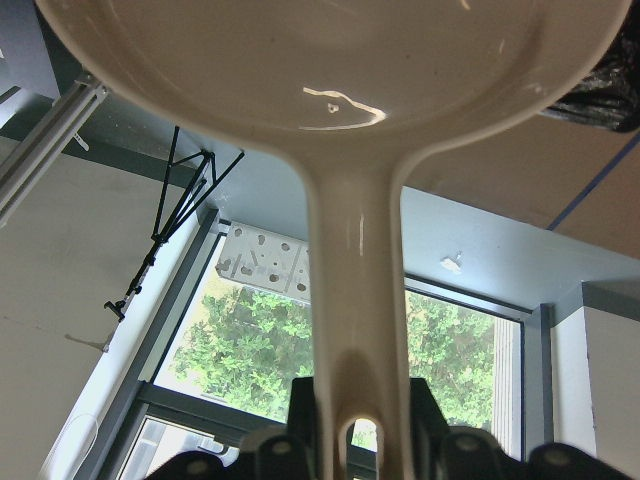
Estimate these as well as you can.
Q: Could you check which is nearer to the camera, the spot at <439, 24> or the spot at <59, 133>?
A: the spot at <439, 24>
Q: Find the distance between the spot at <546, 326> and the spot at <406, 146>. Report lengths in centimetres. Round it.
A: About 227cm, straight-line.
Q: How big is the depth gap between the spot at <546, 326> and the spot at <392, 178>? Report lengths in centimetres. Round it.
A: Close to 199cm.
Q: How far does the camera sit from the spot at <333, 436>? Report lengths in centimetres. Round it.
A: It's 14cm away.
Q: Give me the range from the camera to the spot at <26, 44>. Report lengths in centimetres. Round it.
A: I'd estimate 65cm.
